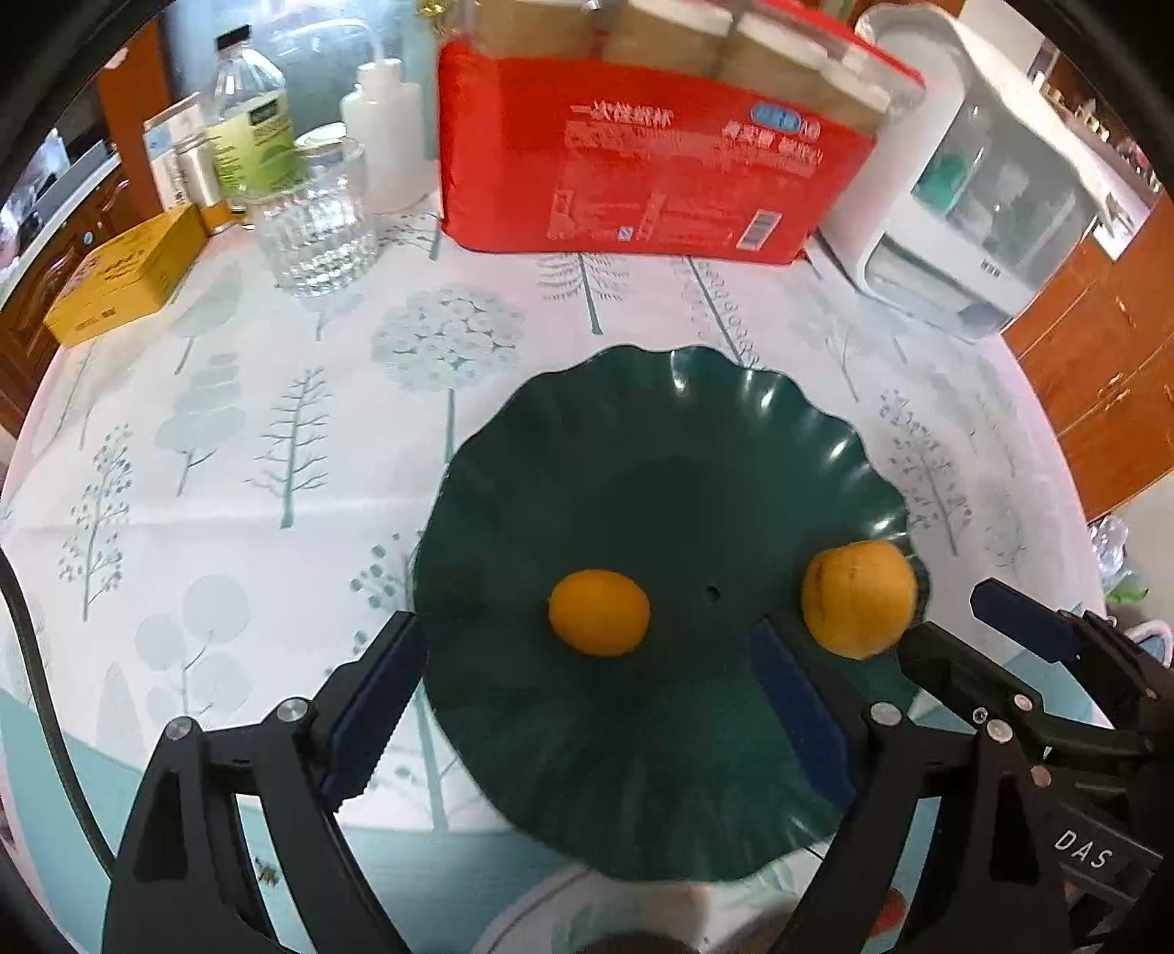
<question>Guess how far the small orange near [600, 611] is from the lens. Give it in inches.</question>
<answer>6.0 inches</answer>
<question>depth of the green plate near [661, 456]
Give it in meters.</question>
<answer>0.209 meters</answer>
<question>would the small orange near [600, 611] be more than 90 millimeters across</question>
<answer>nope</answer>
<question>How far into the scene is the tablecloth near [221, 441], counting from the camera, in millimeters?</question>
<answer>185 millimeters</answer>
